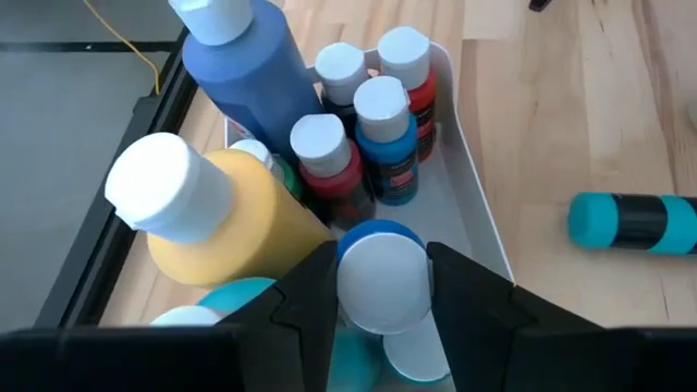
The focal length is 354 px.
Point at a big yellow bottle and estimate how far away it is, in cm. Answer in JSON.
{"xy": [218, 223], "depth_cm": 10.6}
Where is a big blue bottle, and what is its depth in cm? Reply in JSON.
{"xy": [256, 71], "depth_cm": 14.8}
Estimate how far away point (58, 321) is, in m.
0.254
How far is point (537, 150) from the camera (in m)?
0.250
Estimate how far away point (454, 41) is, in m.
0.303
